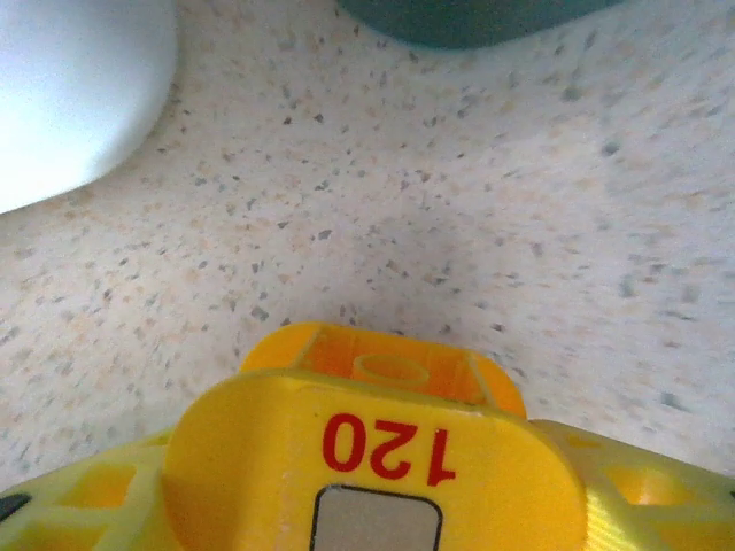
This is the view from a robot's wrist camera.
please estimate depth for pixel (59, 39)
7.2 centimeters
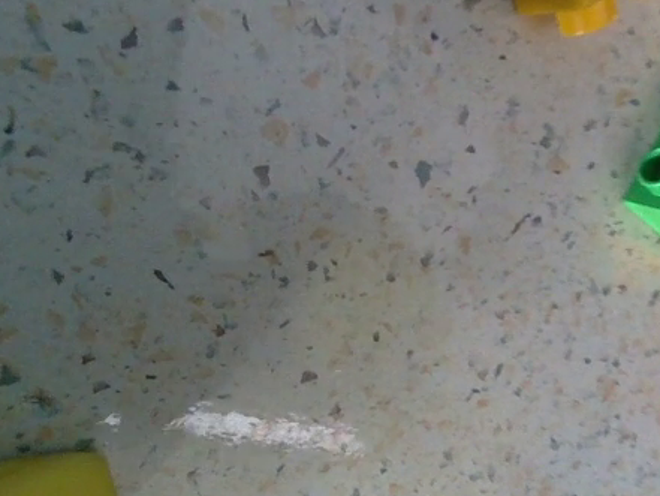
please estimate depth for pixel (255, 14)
8.1 centimeters
